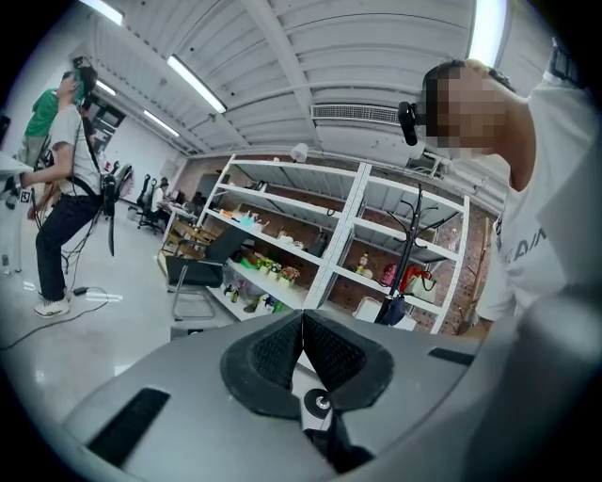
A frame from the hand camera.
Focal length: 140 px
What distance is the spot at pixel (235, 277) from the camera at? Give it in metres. 1.9
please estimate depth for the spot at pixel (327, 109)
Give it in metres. 1.4
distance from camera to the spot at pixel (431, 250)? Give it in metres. 0.9
